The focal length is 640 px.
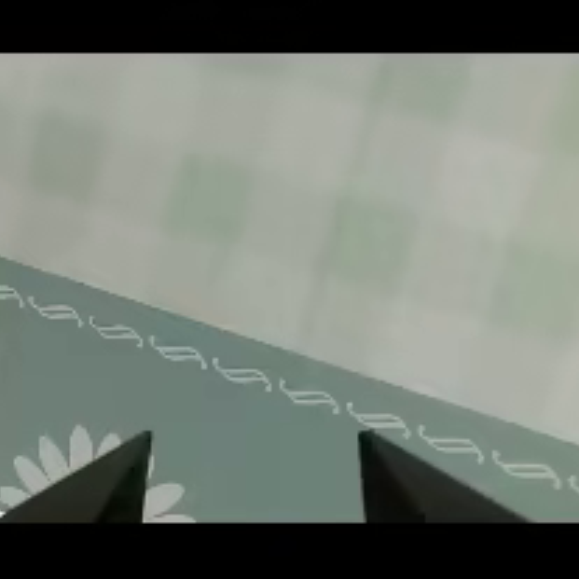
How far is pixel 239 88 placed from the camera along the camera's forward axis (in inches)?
12.43

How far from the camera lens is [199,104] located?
0.319 metres

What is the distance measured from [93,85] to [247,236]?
111mm

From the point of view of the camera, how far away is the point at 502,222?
0.301 meters

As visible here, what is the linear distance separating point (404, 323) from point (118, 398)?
6.15 inches

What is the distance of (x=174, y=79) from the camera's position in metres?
0.320

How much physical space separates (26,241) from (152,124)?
0.310 feet

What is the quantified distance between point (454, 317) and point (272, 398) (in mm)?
98

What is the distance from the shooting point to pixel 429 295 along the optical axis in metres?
0.310

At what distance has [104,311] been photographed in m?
0.337

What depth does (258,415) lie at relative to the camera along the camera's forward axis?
329mm

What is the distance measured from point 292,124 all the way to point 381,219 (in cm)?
6.3

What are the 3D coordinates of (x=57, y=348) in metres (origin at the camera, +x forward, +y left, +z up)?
(0.343, 0.127, -0.032)

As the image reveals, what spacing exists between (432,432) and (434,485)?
0.555ft

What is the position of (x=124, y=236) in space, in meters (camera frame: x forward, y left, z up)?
(0.332, 0.086, 0.028)

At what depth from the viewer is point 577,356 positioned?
0.990 ft

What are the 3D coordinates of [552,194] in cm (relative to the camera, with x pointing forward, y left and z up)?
(29.7, -11.7, 4.2)

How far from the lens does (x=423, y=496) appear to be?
0.480 feet
